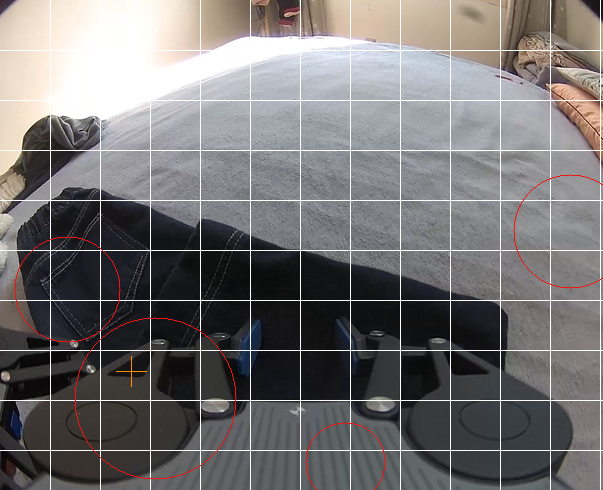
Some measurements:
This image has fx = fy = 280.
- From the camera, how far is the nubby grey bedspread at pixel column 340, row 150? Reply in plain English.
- Looking through the camera, the nubby grey bedspread at pixel column 340, row 150 is about 32.9 cm away.
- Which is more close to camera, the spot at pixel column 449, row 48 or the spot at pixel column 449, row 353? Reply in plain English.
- Of the spot at pixel column 449, row 48 and the spot at pixel column 449, row 353, the camera is closer to the spot at pixel column 449, row 353.
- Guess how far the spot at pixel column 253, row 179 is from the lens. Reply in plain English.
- From where the picture was taken, the spot at pixel column 253, row 179 is about 30.8 cm away.
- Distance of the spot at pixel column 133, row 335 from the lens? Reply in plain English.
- The z-distance from the camera to the spot at pixel column 133, row 335 is 18.5 cm.
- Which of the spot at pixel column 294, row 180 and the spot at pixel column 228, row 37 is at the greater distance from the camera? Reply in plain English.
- Between the spot at pixel column 294, row 180 and the spot at pixel column 228, row 37, the object deeper in the scene is the spot at pixel column 228, row 37.
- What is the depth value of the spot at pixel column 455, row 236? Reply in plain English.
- The spot at pixel column 455, row 236 appears at a camera distance of 22.6 cm.
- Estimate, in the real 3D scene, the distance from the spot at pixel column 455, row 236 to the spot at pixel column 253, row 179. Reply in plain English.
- The spot at pixel column 253, row 179 lies at a distance from the spot at pixel column 455, row 236 of about 22.2 cm.
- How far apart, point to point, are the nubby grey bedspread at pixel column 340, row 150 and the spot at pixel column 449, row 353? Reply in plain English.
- The distance from the nubby grey bedspread at pixel column 340, row 150 to the spot at pixel column 449, row 353 is 29.9 cm.
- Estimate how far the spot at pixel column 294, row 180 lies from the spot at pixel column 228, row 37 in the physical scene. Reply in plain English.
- The distance of the spot at pixel column 228, row 37 from the spot at pixel column 294, row 180 is about 234.6 cm.
